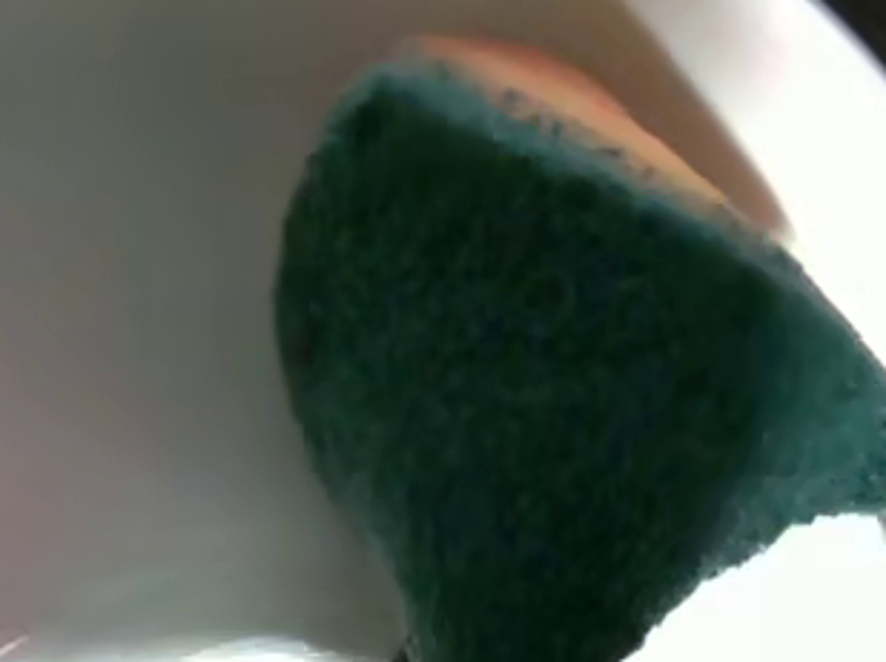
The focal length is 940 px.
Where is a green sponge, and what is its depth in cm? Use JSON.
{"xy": [592, 396], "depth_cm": 7.5}
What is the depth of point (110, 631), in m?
0.097
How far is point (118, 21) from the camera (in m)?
0.081
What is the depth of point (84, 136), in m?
0.084
